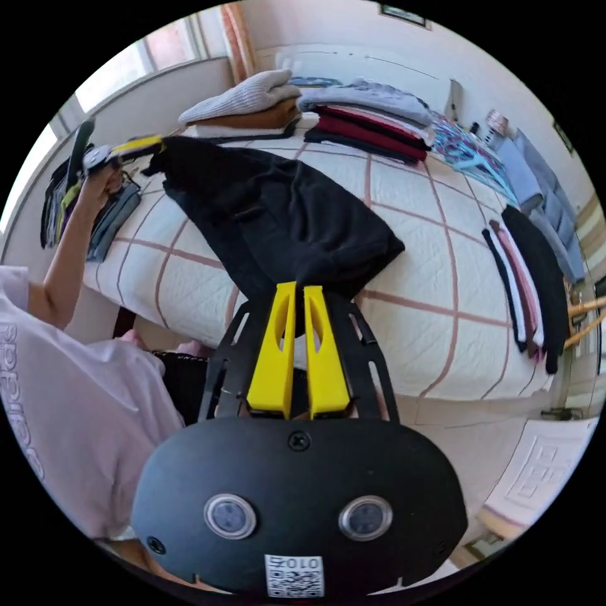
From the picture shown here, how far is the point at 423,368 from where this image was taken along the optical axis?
0.226 m

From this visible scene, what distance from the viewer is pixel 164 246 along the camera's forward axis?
11.00 inches

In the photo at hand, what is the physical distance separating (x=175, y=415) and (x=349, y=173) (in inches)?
22.94

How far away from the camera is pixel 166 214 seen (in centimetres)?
30.6

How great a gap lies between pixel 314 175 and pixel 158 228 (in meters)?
0.358

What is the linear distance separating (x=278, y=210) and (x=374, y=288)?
20.1 centimetres

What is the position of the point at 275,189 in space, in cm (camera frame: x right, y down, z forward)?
(-5.0, -22.3, 28.4)

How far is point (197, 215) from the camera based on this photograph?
26.7 centimetres

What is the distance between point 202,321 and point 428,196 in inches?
21.01

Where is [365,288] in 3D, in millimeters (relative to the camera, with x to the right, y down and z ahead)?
(89, -29, 241)

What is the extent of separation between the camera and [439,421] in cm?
63.6

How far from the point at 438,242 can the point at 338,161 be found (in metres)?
0.286

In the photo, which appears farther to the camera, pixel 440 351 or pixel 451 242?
pixel 451 242

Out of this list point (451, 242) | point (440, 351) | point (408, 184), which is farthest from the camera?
point (408, 184)

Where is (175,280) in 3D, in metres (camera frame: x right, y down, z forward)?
(-0.227, -0.051, 0.266)

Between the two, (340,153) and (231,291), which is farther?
(340,153)

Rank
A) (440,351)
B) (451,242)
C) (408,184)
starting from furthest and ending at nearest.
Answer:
(408,184) → (451,242) → (440,351)

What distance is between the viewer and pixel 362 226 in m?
0.252

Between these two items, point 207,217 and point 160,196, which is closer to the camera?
point 207,217

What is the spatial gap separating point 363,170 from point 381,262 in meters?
0.257

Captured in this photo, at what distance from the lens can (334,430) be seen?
4.7cm

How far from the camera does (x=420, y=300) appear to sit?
235 millimetres

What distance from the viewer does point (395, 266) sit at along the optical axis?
249 mm
